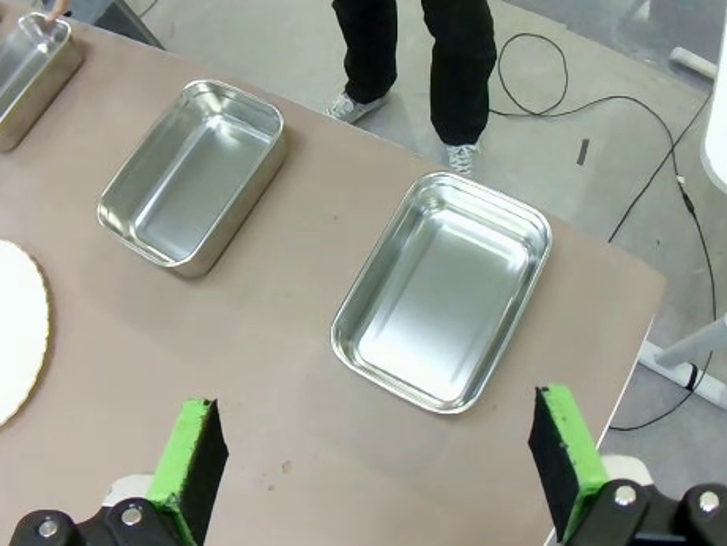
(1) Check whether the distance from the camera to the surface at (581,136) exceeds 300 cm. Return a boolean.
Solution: false
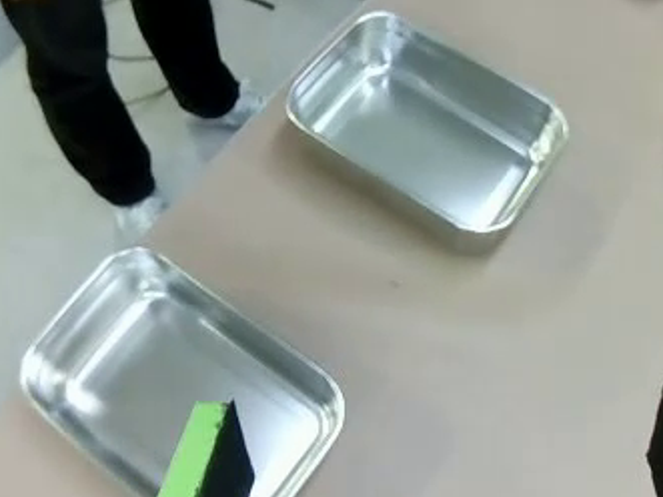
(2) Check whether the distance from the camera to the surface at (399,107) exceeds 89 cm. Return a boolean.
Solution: false
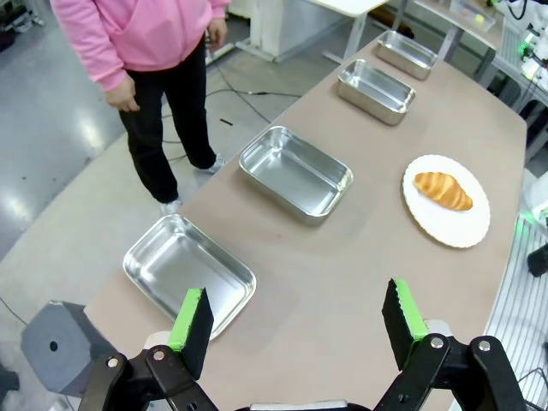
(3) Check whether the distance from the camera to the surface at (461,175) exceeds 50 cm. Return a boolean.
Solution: true
